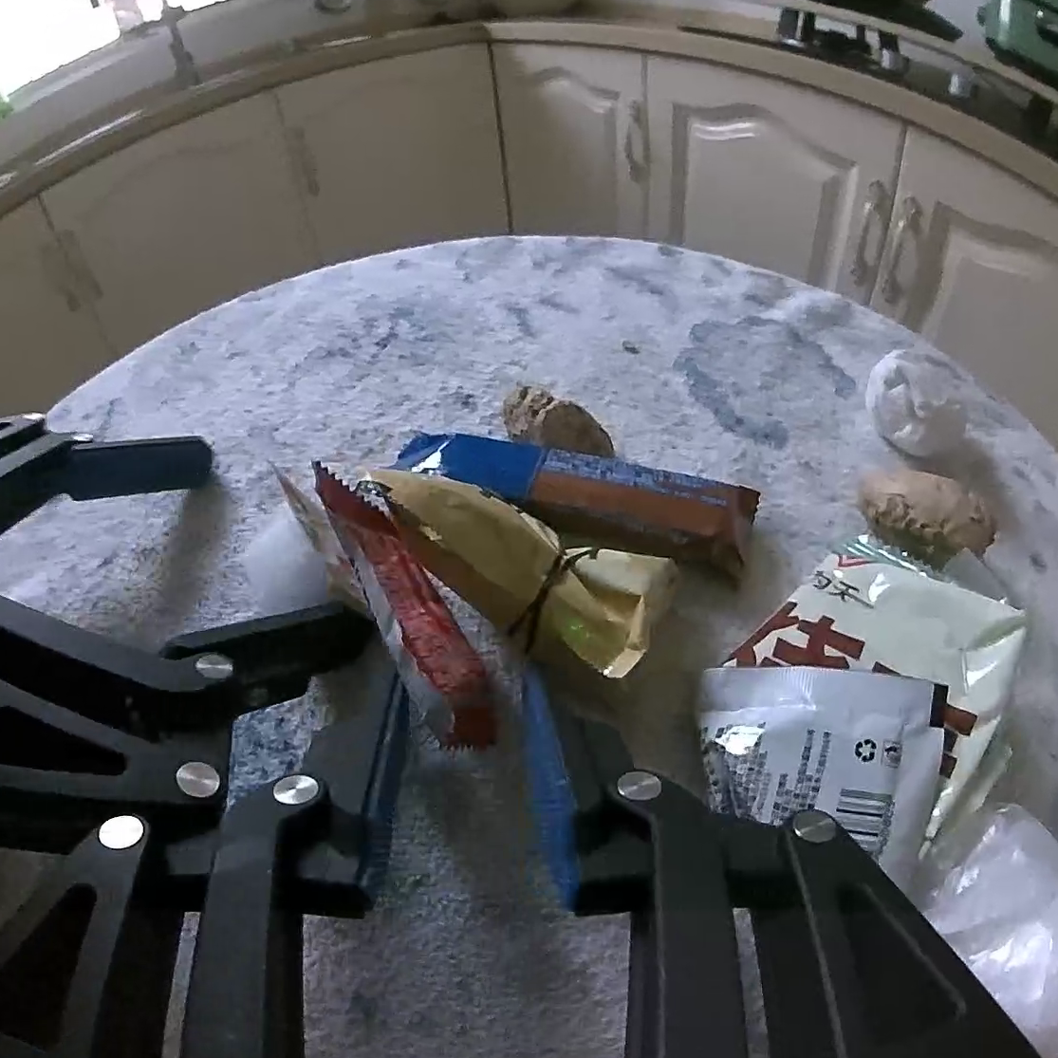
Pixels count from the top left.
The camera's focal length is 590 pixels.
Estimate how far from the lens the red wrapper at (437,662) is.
Somewhere near 10.7 centimeters.
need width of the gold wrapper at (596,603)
Something like 2.4 centimeters.
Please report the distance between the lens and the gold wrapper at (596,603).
The depth is 12.0 centimeters.
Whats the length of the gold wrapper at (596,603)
Probably 5.7 centimeters.
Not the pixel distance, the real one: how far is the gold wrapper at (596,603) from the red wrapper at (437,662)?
3.6 centimeters or so.
